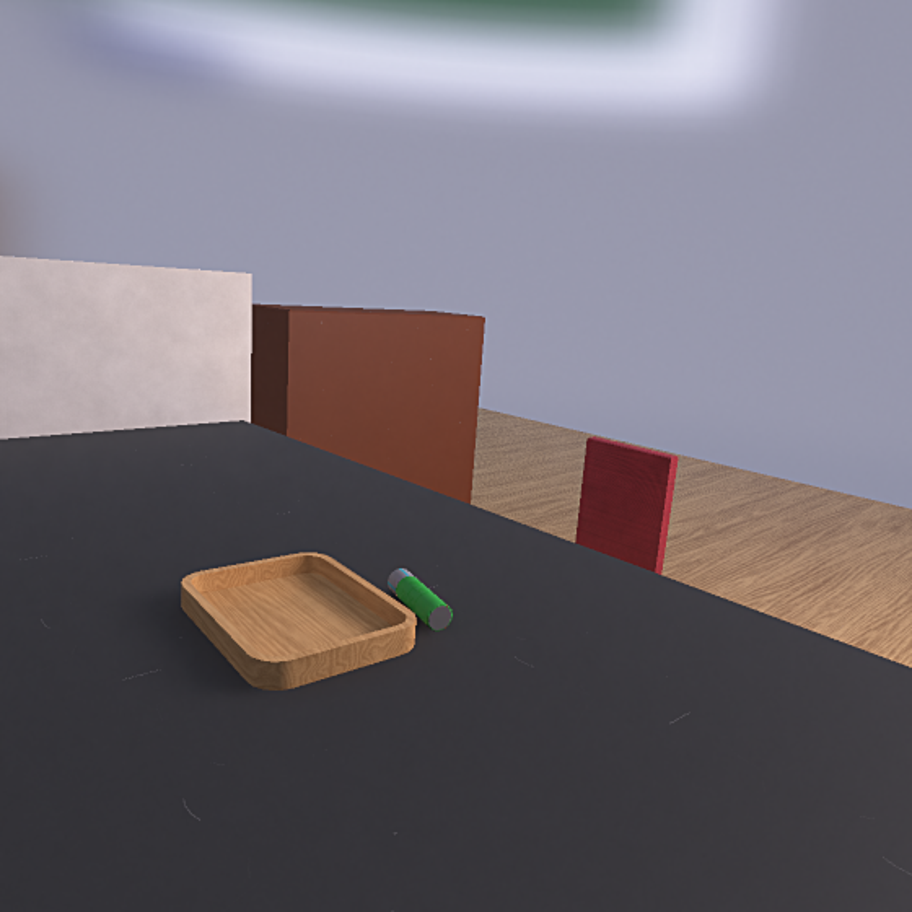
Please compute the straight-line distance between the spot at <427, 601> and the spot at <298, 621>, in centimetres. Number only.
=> 8.3
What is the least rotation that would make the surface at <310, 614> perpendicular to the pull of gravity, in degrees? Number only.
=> 0
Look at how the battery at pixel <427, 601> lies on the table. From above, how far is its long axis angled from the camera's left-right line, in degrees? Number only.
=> 62
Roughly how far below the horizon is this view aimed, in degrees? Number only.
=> 13
